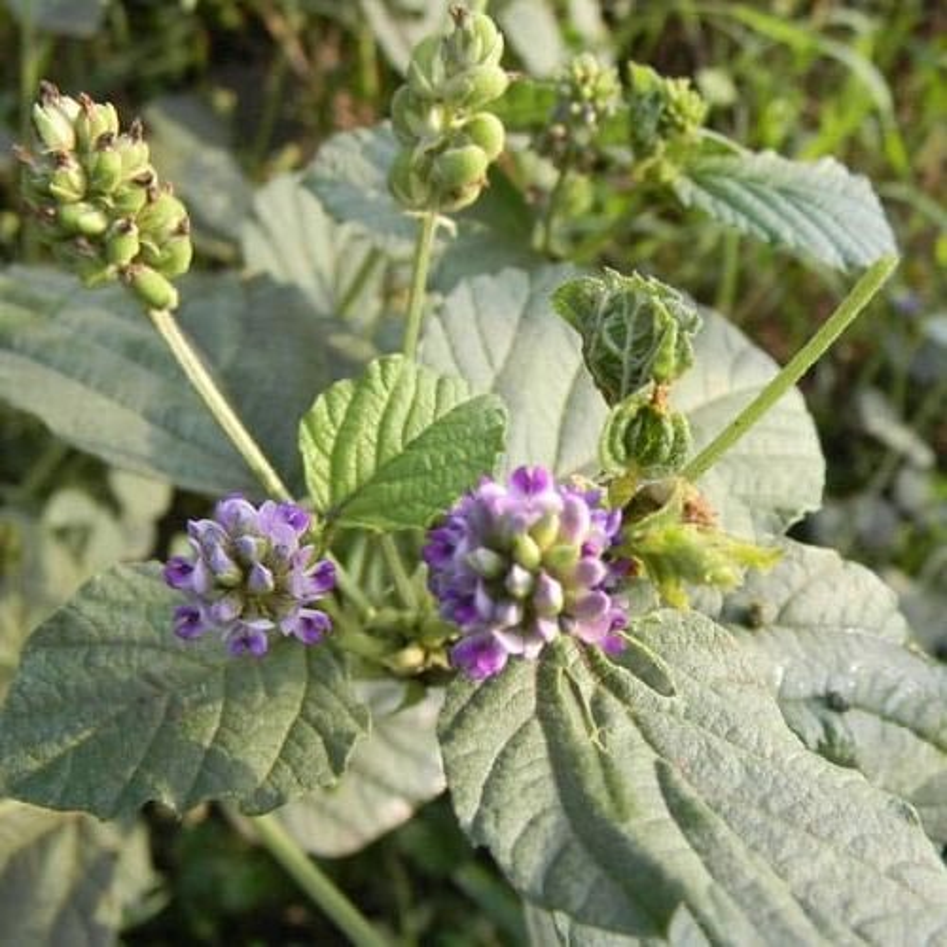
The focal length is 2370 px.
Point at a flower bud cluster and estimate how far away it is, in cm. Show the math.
Location: (103, 199)
Edge pixels: (40, 89), (173, 307)
Size in pixels = √((173 − 40)² + (307 − 89)²) = 255 px
Actual size ≈ 2.1 cm
Distance = focal length × actual size / size in pixels = 2370 × 2.1 / 255 = 19.5 cm
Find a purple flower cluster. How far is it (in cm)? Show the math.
Location: (525, 571)
Edge pixels: (442, 610), (620, 523)
Size in pixels = √((620 − 442)² + (610 − 523)²) = 198 px
Actual size ≈ 1.5 cm
Distance = focal length × actual size / size in pixels = 2370 × 1.5 / 198 = 18.0 cm
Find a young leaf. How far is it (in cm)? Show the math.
Location: (792, 205)
Edge pixels: (682, 171), (893, 235)
Size in pixels = √((893 − 682)² + (235 − 171)²) = 220 px
Actual size ≈ 2.3 cm
Distance = focal length × actual size / size in pixels = 2370 × 2.3 / 220 = 24.8 cm
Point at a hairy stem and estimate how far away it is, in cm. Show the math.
Location: (794, 368)
Edge pixels: (690, 480), (896, 258)
Size in pixels = √((896 − 690)² + (480 − 258)²) = 303 px
Actual size ≈ 2.3 cm
Distance = focal length × actual size / size in pixels = 2370 × 2.3 / 303 = 18.0 cm
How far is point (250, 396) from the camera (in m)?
0.25
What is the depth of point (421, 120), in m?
0.20
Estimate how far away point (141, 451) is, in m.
0.24
